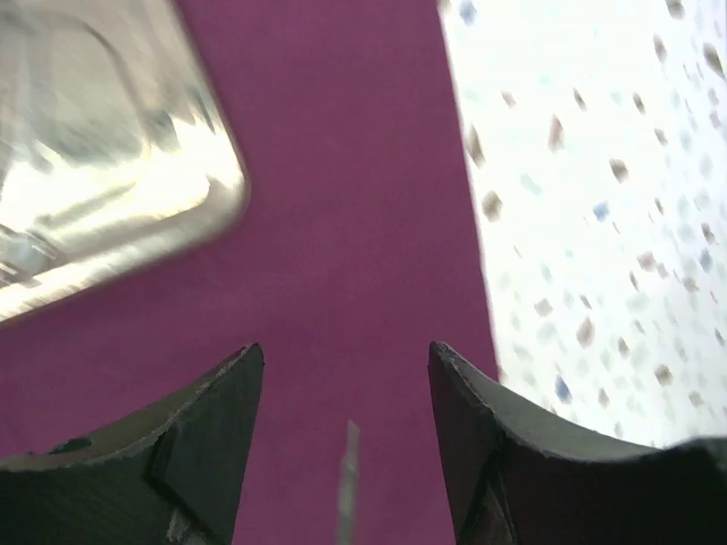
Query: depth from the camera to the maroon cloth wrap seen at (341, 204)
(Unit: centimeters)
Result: It's roughly 28cm from the lens.
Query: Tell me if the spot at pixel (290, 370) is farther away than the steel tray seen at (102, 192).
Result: yep
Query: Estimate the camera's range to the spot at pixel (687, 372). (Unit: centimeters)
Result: Approximately 43cm.
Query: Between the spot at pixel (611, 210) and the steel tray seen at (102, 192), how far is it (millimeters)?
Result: 372mm or so.
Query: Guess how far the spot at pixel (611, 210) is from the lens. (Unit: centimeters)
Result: Depth: 37cm.
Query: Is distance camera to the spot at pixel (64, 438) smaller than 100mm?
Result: nope
